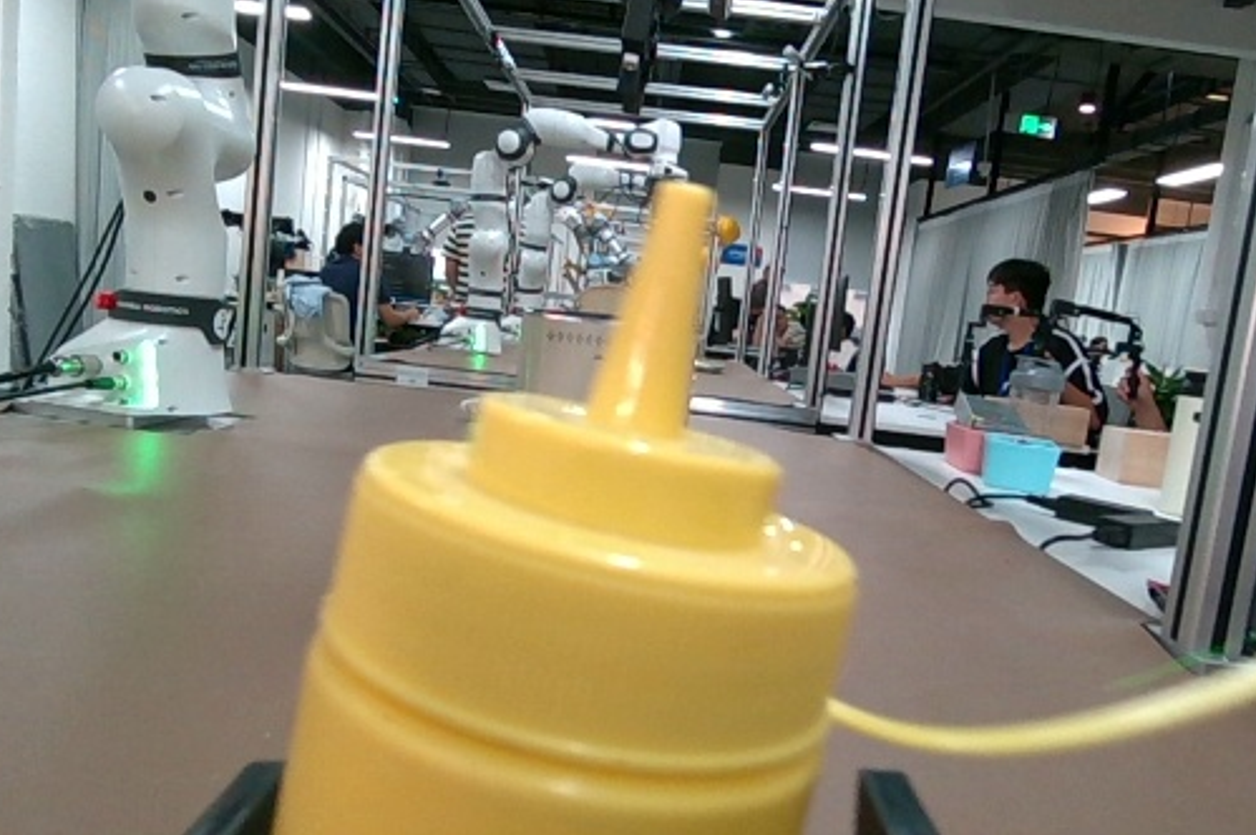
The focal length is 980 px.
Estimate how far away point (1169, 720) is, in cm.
53.1
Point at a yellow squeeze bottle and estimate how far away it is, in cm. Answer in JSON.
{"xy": [572, 672], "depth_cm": 9.9}
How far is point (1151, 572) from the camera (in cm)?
97.1
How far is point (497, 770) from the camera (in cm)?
10.0
